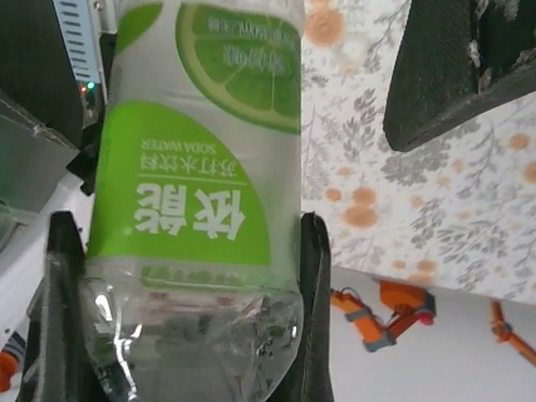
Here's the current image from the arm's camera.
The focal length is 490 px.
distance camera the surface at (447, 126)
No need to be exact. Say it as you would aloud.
twelve centimetres

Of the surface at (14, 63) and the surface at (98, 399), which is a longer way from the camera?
the surface at (98, 399)

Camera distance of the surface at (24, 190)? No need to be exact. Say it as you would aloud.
seventy-four centimetres

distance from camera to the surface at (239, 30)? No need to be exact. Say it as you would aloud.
fourteen centimetres

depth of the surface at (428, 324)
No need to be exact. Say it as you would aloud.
eighty-one centimetres

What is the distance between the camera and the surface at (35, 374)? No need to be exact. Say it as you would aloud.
twelve centimetres

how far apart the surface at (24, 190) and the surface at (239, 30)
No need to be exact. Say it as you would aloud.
seventy centimetres

